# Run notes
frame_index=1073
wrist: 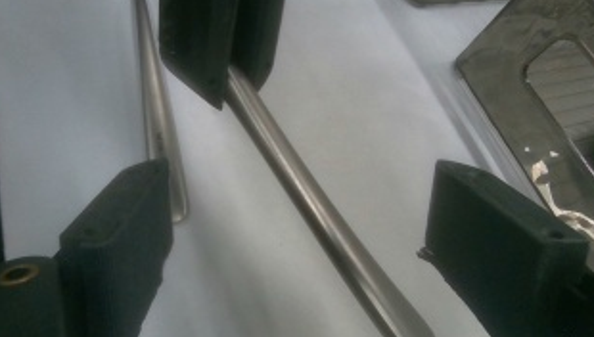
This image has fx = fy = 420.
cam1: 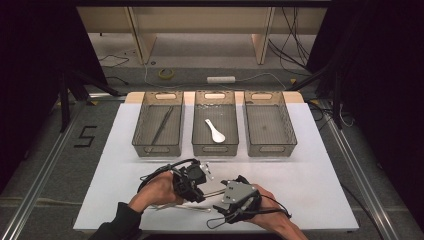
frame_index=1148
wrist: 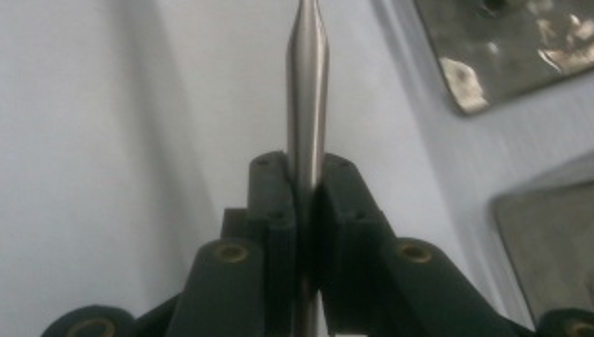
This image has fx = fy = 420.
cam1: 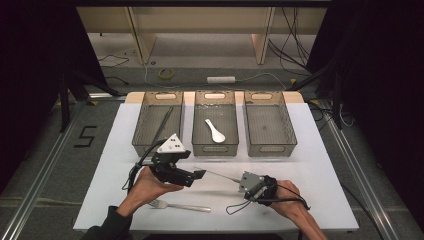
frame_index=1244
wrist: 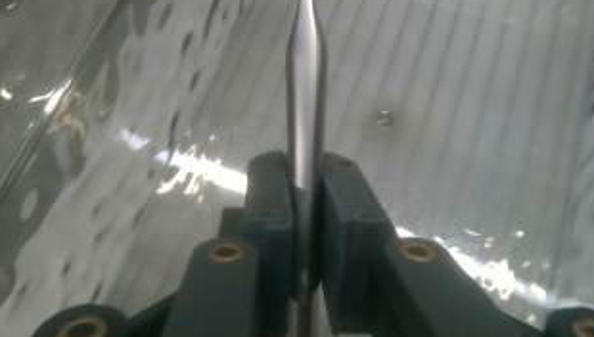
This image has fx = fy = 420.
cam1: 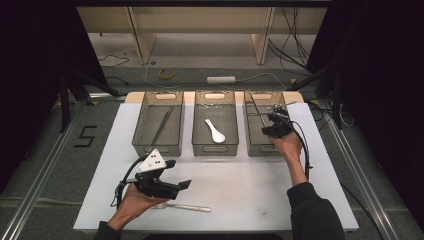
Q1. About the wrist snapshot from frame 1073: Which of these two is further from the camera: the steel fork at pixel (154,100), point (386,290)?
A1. the steel fork at pixel (154,100)

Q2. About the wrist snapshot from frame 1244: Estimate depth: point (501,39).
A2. 186 millimeters

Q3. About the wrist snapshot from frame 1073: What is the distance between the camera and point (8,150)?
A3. 150 millimeters

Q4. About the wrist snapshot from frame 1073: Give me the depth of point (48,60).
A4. 172 millimeters

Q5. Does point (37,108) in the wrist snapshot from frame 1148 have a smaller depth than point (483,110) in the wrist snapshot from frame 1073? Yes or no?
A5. yes

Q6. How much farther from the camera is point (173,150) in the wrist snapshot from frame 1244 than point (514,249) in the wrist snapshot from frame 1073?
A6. 92 millimeters

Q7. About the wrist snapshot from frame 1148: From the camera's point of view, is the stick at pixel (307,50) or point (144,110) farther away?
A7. point (144,110)

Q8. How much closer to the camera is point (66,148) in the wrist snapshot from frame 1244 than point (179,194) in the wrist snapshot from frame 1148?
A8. 33 millimeters

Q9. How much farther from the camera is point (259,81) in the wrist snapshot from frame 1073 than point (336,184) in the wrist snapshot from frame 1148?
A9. 46 millimeters

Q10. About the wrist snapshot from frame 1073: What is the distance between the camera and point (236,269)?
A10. 160 millimeters

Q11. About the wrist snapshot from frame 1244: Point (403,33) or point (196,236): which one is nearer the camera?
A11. point (196,236)

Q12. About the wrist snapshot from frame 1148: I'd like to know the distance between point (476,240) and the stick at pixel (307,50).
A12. 148 millimeters

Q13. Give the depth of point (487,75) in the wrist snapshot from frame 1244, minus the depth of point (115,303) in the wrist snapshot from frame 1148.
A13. 62 millimeters

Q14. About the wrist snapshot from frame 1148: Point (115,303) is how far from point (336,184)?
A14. 79 millimeters

